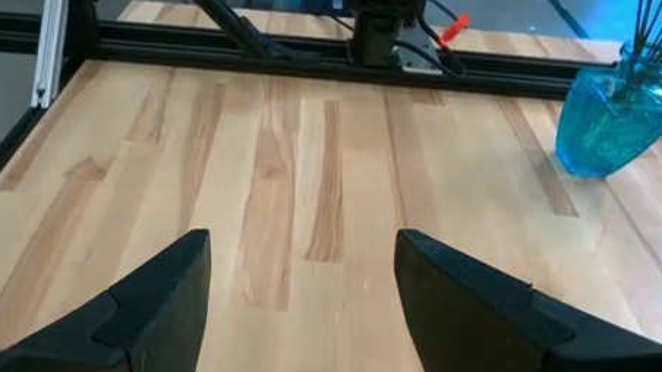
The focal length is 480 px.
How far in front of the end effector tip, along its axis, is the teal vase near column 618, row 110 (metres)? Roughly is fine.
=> 0.32
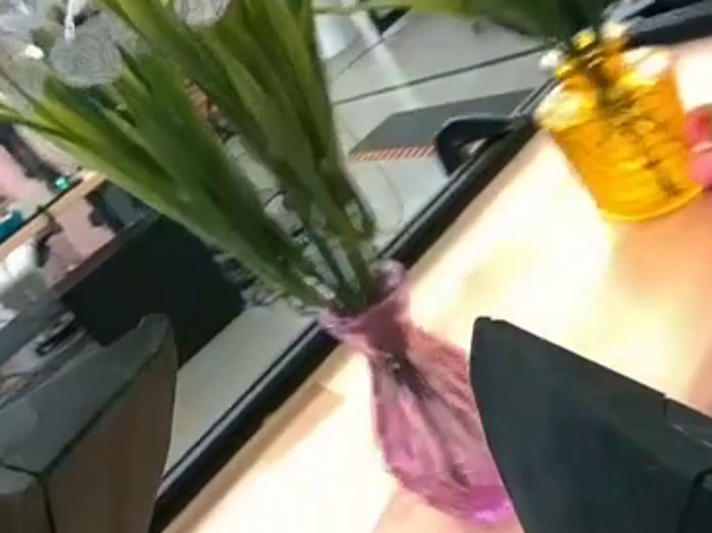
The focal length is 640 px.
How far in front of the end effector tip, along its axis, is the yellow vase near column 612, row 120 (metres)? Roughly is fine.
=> 0.24
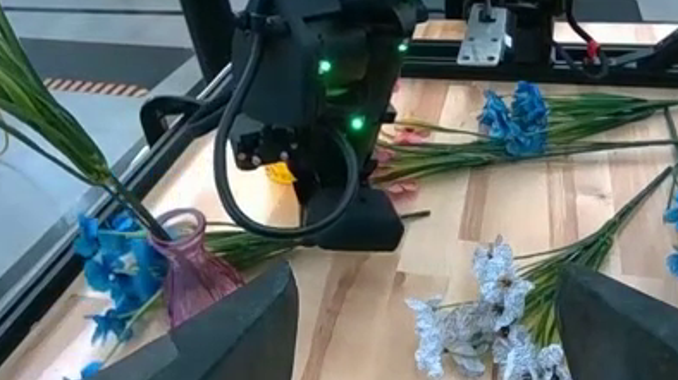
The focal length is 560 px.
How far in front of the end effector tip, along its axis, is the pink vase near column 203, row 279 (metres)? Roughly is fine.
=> 0.23
